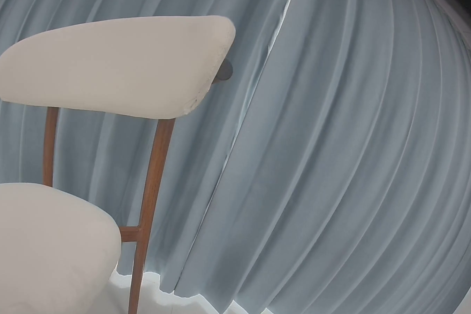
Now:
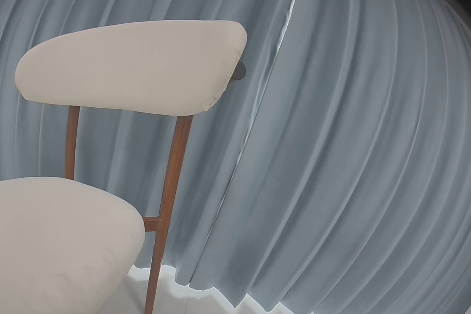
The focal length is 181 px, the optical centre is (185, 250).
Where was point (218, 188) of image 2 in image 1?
[203, 194]
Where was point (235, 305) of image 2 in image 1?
[221, 312]
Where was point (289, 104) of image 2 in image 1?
[278, 108]
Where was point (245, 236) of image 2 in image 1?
[231, 242]
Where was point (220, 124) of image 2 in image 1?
[206, 127]
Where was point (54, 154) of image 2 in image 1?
[34, 156]
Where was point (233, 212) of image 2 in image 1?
[218, 218]
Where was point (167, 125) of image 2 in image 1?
[149, 129]
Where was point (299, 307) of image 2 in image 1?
[286, 313]
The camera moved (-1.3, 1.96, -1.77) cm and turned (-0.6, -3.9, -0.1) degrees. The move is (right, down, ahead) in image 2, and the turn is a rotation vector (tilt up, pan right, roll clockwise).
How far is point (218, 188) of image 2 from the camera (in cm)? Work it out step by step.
Match in image 1: (203, 194)
Lens distortion: small
With the camera's turn undone = (203, 194) rotated by (0.6, 3.9, 0.1) degrees = (216, 191)
Disparity in y = 191 - 188 = 3 px, too small to triangulate
Depth ≈ 53.8 cm
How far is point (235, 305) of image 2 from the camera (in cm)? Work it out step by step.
Match in image 1: (221, 312)
Lens distortion: small
With the camera's turn undone = (221, 312) rotated by (0.6, 3.9, 0.1) degrees = (234, 311)
Disparity in y = 311 - 305 = 6 px, too small to triangulate
Depth ≈ 75.7 cm
